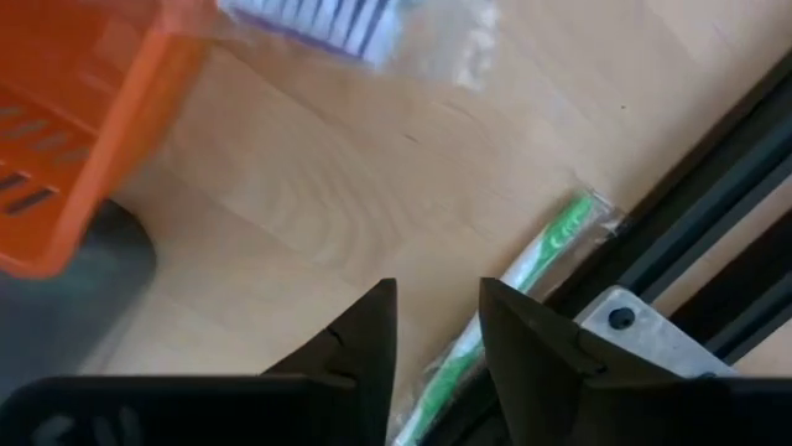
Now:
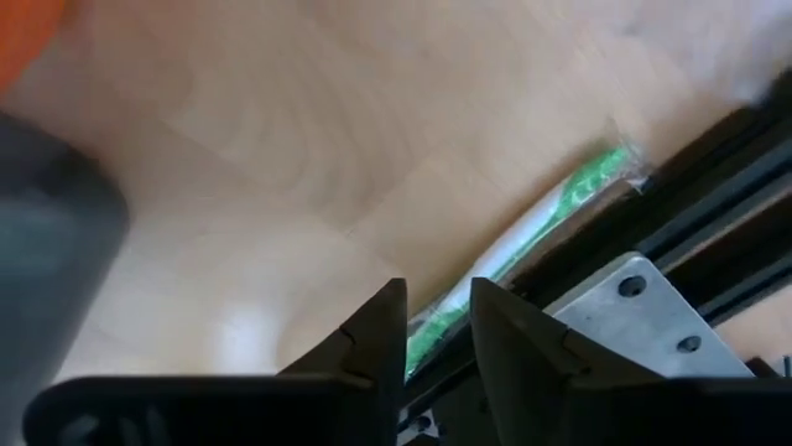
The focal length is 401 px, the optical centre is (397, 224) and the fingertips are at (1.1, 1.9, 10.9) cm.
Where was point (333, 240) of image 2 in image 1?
[349, 293]
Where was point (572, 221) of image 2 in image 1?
[558, 264]
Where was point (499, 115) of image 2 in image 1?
[479, 180]
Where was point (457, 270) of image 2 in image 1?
[463, 316]
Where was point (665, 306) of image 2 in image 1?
[663, 339]
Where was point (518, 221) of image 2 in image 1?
[510, 267]
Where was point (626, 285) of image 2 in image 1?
[615, 317]
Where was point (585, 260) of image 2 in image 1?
[575, 298]
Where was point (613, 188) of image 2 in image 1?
[589, 232]
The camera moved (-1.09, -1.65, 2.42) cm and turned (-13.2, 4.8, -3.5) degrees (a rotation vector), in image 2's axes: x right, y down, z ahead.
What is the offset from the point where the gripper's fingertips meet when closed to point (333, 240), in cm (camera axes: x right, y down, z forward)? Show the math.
Match in image 1: (349, 293)
Lens distortion: small
Without the rotation = (349, 293) rotated by (13.2, -4.8, 3.5) degrees = (314, 196)
Disparity in y = 196 − 240 = -44 px
Pixels from centre = 196 − 224 = -28 px
Depth = (focal length × move down − pixels from centre × move ahead) / disparity = (401 × (-1.65) − (-28) × 2.42) / (-44) = (-661.65 − (-67.76)) / (-44) = -593.89 / (-44) = 13.5 cm
Right of the camera = (x − centre x) × depth / focal length = (333 − 397) × 13.5 / 401 = -2.2 cm
Down from the camera = (y − centre y) × depth / focal length = (240 − 224) × 13.5 / 401 = 0.5 cm
From the fingertips = (right, down, depth) − fingertips = (-2.2, 0.5, 13.5) − (1.1, 1.9, 10.9) = (-3.3, -1.4, 2.6) cm
Between the fingers? no
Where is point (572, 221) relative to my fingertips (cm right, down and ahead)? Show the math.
Match in image 1: (558, 264)
Lens distortion: small
Without the rotation = (558, 264) rotated by (13.2, -4.8, 3.5) degrees = (520, 180)
Disparity in x = 520 − 572 = -52 px
Pixels from centre = 520 − 397 = 123 px
Depth = (focal length × move right − pixels from centre × move ahead) / disparity = (401 × (-1.09) − 123 × 2.42) / (-52) = (-437.09 − 297.66) / (-52) = -734.75 / (-52) = 14.1 cm
Right of the camera = (x − centre x) × depth / focal length = (572 − 397) × 14.1 / 401 = 6.2 cm
Down from the camera = (y − centre y) × depth / focal length = (221 − 224) × 14.1 / 401 = -0.1 cm
From the fingertips = (right, down, depth) − fingertips = (6.2, -0.1, 14.1) − (1.1, 1.9, 10.9) = (5.1, -2.0, 3.2) cm
Between the fingers? no
